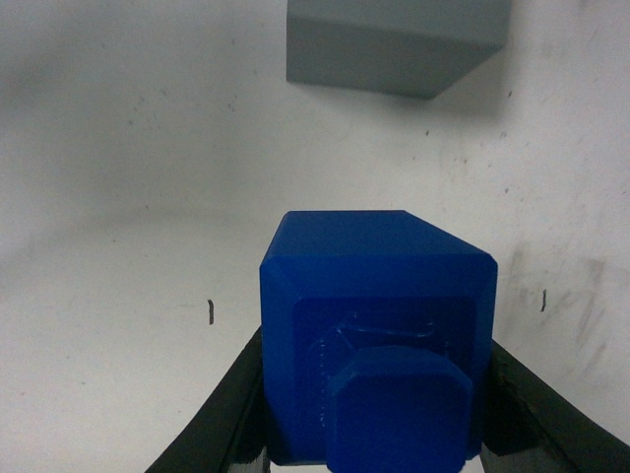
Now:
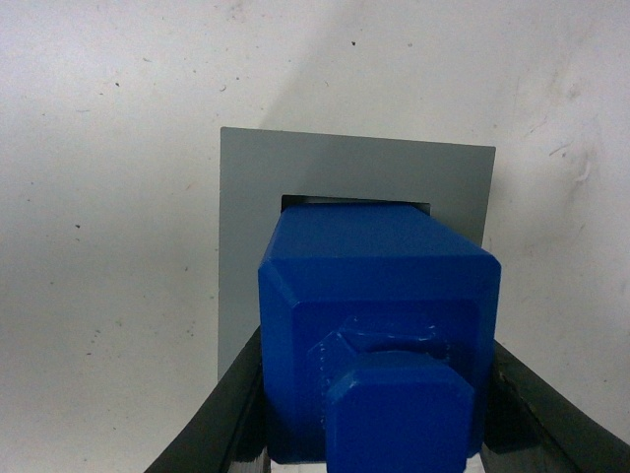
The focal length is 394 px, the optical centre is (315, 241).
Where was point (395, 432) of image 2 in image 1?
on the gripper
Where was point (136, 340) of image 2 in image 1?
[169, 122]
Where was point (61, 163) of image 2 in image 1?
out of view
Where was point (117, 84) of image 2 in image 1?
out of view
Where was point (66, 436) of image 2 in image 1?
[87, 222]
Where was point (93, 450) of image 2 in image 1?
[112, 241]
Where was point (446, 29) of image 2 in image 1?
out of view
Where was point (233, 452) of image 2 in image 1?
on the gripper
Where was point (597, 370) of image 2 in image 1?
[598, 186]
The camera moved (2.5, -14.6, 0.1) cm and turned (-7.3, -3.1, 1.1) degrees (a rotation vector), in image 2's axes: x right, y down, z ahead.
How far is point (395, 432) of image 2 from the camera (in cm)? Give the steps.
Same point in image 1: it moves with the camera, so can't triangulate
Depth by eye ≈ 6.4 cm
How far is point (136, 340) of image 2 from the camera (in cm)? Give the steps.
Same point in image 1: (169, 122)
Lens distortion: small
Corrected for the turn = (169, 122) rotated by (7.3, 3.1, -1.1) degrees = (184, 70)
Disparity in y = 70 − 340 = -270 px
Pixels from centre = 70 − 241 = -171 px
Depth = (focal length × move down − pixels from centre × move ahead) ÷ disparity = (394 × (-14.6) − (-171) × 0.1) ÷ (-270) = (-5752.4 − (-17.1)) ÷ (-270) = -5735.3 ÷ (-270) = 21.2 cm
